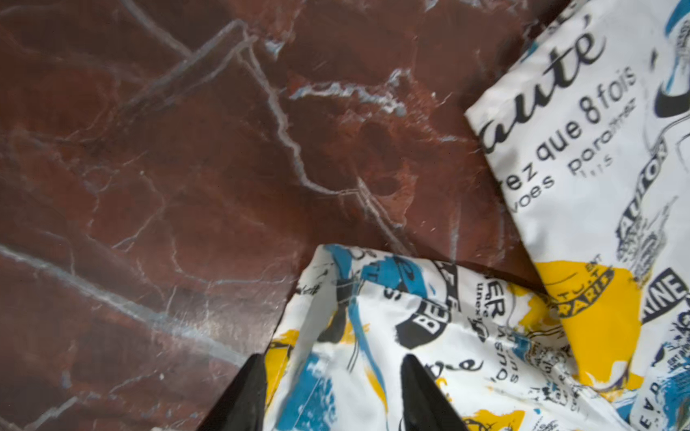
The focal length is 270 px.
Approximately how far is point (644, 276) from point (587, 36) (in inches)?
4.66

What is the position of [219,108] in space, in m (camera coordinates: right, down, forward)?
(-0.054, -0.043, 0.116)

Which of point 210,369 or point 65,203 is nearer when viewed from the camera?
point 65,203

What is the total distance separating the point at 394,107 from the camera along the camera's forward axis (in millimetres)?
133

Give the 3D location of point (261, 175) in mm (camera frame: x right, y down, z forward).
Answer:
(-39, -17, 125)

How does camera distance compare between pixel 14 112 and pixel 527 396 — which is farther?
pixel 527 396

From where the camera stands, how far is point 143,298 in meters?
0.123

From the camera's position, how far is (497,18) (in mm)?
137

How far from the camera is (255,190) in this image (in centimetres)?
12.6

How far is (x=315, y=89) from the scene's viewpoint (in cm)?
12.4

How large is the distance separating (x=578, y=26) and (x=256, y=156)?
0.520 feet

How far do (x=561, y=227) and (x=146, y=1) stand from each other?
0.199 m

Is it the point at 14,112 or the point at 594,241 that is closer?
the point at 14,112

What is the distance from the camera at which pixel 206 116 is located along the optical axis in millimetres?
115

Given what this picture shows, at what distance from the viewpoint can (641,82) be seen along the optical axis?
0.450ft

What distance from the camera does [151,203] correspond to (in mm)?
117

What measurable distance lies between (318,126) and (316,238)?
0.050 meters

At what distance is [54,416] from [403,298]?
0.172 metres

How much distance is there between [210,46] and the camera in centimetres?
11.1

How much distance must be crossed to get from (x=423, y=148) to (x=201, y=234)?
0.115 meters

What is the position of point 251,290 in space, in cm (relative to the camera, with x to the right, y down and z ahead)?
(-4.7, 3.5, 13.4)
